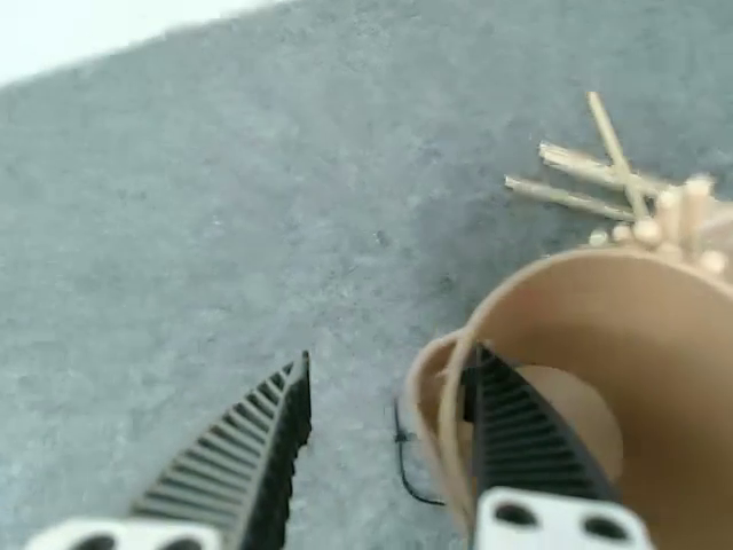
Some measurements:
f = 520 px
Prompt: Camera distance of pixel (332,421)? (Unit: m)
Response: Somewhere near 0.296 meters.

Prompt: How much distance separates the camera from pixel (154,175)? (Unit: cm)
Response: It's 36.0 centimeters away.

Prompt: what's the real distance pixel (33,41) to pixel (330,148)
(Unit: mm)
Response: About 273 millimeters.

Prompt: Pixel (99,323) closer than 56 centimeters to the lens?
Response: Yes

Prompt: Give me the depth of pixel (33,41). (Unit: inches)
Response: The camera is 16.4 inches from pixel (33,41).

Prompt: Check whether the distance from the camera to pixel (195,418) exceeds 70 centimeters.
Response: No

